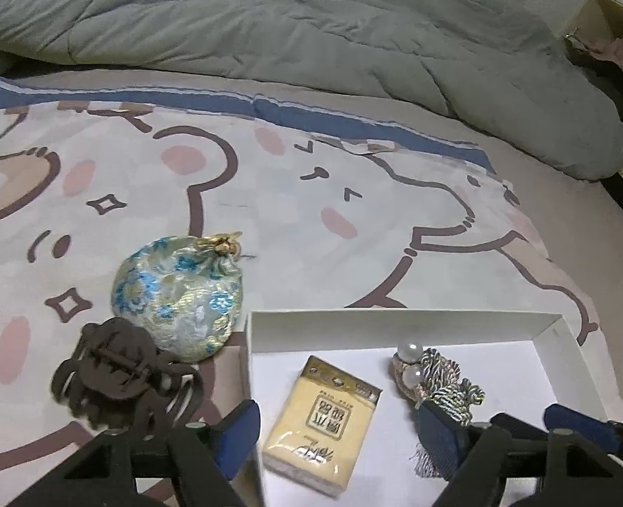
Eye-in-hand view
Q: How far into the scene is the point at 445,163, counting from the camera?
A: 51.5 cm
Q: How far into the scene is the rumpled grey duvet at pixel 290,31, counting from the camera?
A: 55.5 cm
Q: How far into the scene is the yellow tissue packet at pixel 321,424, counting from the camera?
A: 20.4 cm
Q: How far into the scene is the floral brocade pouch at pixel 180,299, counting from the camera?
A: 23.4 cm
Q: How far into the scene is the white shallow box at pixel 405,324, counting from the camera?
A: 26.5 cm
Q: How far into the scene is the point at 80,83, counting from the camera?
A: 43.1 cm
